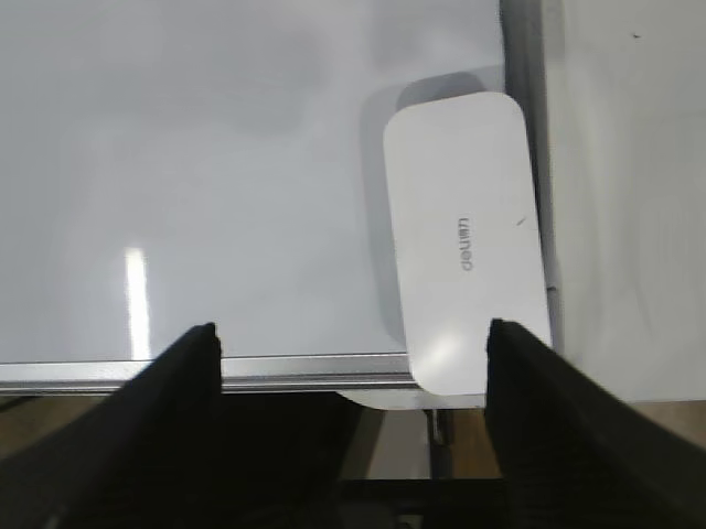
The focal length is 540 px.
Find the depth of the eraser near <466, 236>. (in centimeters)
Its depth is about 23.0 cm.
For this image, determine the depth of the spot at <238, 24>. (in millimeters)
Roughly 278 mm.
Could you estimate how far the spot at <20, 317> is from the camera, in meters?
I'd say 0.306 m.
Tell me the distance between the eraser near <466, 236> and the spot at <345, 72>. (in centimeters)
Estimated: 10.5 cm.
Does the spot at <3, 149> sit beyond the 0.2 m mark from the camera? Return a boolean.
True
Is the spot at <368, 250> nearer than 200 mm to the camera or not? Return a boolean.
False
